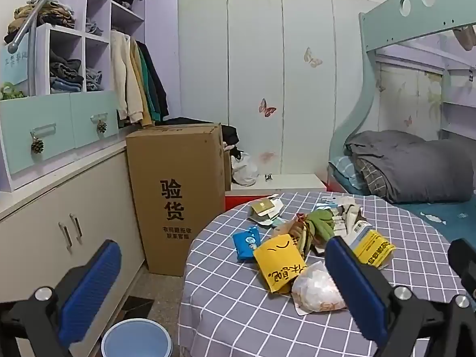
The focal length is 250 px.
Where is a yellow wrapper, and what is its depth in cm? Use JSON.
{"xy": [279, 258], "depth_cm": 35.1}
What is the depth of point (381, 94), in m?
1.58
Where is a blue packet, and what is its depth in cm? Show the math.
Position in the image: (245, 242)
Edge pixels: (235, 247), (260, 240)
Size in the image = √((260 − 235)² + (247 − 240)²) = 26 px
Physical size ≈ 5.0 cm
Depth = focal length × physical size ÷ size in the image = 250 × 5.0 ÷ 26 = 48.1 cm
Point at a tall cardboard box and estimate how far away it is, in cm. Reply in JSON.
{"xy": [176, 165], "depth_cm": 114.7}
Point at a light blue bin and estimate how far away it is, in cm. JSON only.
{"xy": [138, 347], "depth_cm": 74.8}
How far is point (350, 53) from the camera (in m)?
1.53
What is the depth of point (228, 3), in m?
1.52
